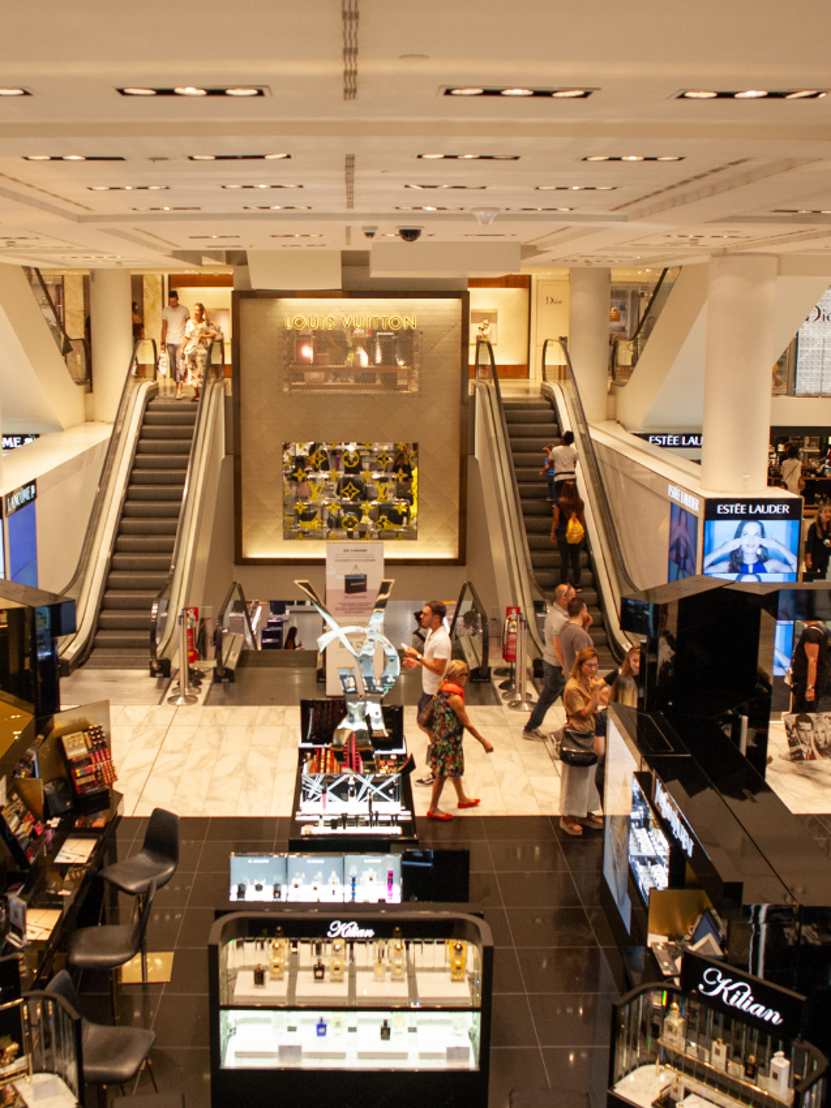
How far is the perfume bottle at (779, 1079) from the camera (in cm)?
476.2
